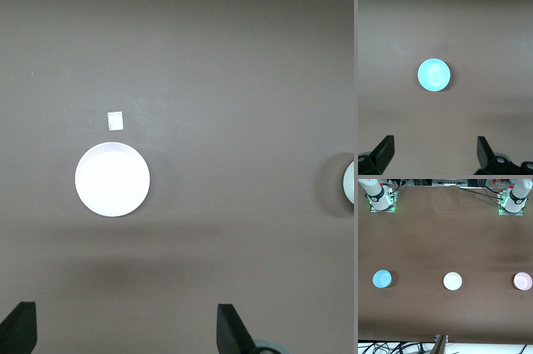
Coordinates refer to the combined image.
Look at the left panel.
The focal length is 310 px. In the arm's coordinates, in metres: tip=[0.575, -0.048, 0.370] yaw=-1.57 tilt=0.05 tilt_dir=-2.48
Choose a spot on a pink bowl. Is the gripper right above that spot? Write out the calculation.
Pink bowl: at (113, 179)
Spot straight below the gripper: (135, 203)
Error right in the picture ~ -0.037 m
Error up in the picture ~ 0.041 m
Picture right, in the arm's axes = (cos(yaw), sin(yaw)) = (cos(-1.57), sin(-1.57)) = (0.001, -1.000)
Picture up, in the arm's axes = (-sin(yaw), cos(yaw)) = (1.000, 0.001)
Move = error right * picture right + error up * picture up = -0.037 * (0.001, -1.000) + 0.041 * (1.000, 0.001) = (0.041, 0.037) m
New position = tip + move = (0.575, -0.048) + (0.041, 0.037) = (0.616, -0.011) m
Distance to move = sqrt(0.041**2 + 0.037**2) = 0.055 m
Lined up (within 0.02 m)? 0.055 >= 0.02, so no
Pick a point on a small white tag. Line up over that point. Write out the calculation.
Small white tag: at (117, 120)
Spot straight below the gripper: (135, 203)
Error right in the picture ~ -0.029 m
Error up in the picture ~ 0.141 m
Picture right, in the arm's axes = (cos(yaw), sin(yaw)) = (cos(-1.57), sin(-1.57)) = (0.001, -1.000)
Picture up, in the arm's axes = (-sin(yaw), cos(yaw)) = (1.000, 0.001)
Move = error right * picture right + error up * picture up = -0.029 * (0.001, -1.000) + 0.141 * (1.000, 0.001) = (0.141, 0.029) m
New position = tip + move = (0.575, -0.048) + (0.141, 0.029) = (0.716, -0.019) m
Distance to move = sqrt(0.141**2 + 0.029**2) = 0.144 m
Lined up before moving (within 0.02 m)? 0.144 >= 0.02, so no
